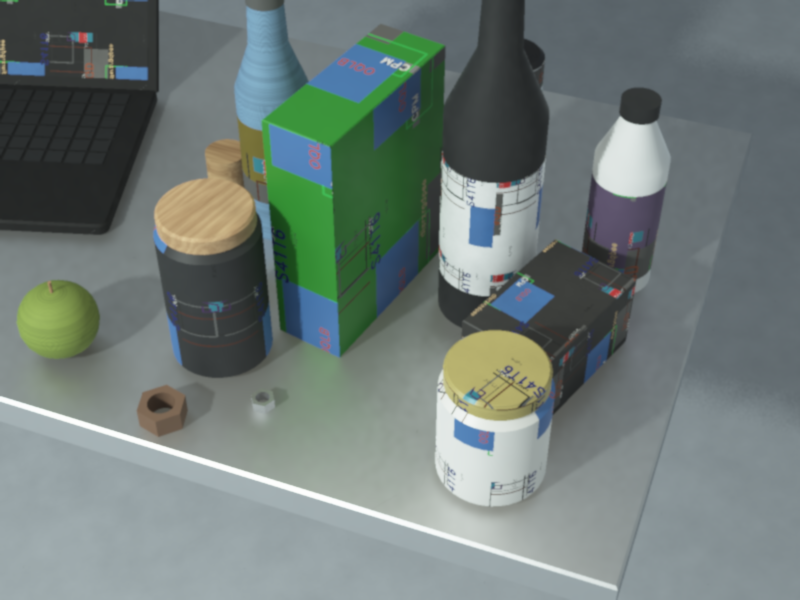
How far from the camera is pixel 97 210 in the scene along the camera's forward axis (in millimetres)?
1101

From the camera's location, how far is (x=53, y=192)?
111.9cm

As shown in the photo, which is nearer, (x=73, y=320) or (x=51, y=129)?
(x=73, y=320)

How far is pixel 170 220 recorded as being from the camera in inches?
35.05

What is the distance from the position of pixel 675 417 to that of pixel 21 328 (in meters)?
1.150

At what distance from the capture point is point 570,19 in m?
2.680

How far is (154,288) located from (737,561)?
976 mm

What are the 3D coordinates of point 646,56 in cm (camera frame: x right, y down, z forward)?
(49.9, -49.3, 257.6)

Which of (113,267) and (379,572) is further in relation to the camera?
(379,572)

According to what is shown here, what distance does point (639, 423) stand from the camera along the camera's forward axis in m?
0.939

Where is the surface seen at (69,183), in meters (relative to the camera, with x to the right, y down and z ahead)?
(-0.293, -0.103, 1.129)

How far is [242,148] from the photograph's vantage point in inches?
41.04

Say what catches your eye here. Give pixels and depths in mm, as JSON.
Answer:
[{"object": "box", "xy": [355, 185], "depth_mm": 901}]

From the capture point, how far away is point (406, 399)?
3.138ft

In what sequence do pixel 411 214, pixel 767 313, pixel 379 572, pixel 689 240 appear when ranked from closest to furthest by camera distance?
1. pixel 411 214
2. pixel 689 240
3. pixel 379 572
4. pixel 767 313

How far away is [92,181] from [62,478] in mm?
770

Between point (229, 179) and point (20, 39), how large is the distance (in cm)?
28.3

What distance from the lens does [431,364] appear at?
0.983 metres
